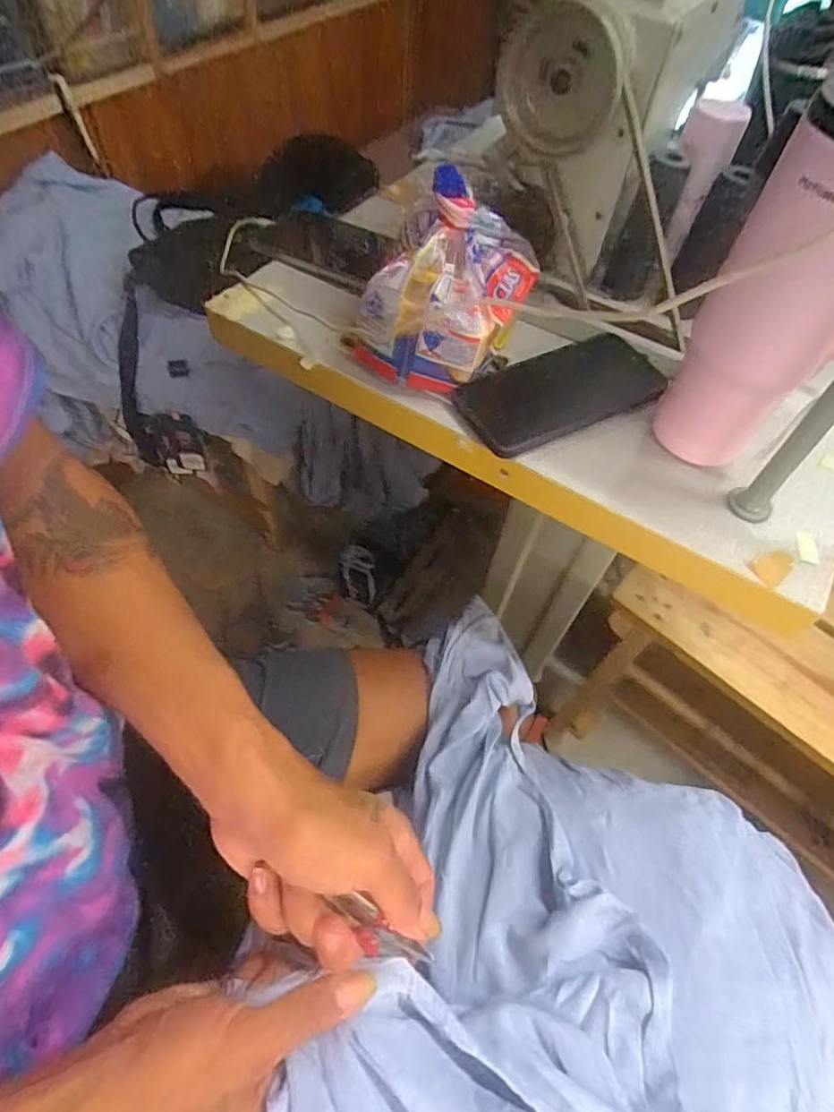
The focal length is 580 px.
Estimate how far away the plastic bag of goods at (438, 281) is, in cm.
44.2
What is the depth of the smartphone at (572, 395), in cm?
46.5
